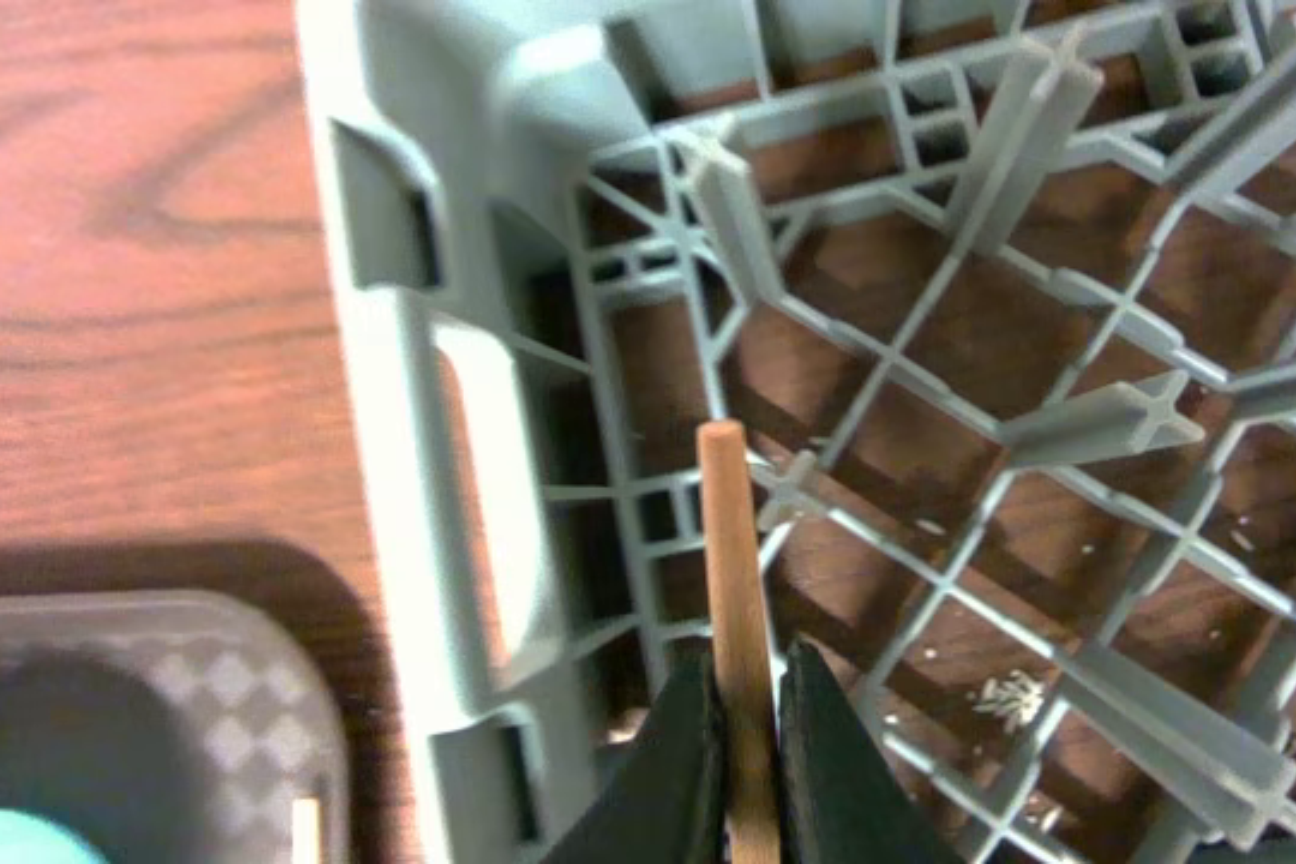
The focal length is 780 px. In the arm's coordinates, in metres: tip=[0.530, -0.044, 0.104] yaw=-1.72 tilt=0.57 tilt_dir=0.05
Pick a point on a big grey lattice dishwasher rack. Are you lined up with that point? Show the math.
Big grey lattice dishwasher rack: at (483, 97)
Where the gripper would land: (732, 714)
Offset right in the picture: about -0.057 m
Offset up in the picture: about 0.110 m
Picture right, in the arm's axes = (cos(yaw), sin(yaw)) = (cos(-1.72), sin(-1.72)) = (-0.149, -0.989)
Picture up, in the arm's axes = (-sin(yaw), cos(yaw)) = (0.989, -0.149)
Move = offset right * picture right + offset up * picture up = -0.057 * (-0.149, -0.989) + 0.110 * (0.989, -0.149) = (0.117, 0.040) m
Goal = tip + move = (0.530, -0.044) + (0.117, 0.040) = (0.647, -0.004) m
Distance to move = sqrt(0.117^2 + 0.040^2) = 0.124 m
Lined up (within 0.02 m)? 0.124 >= 0.02, so no
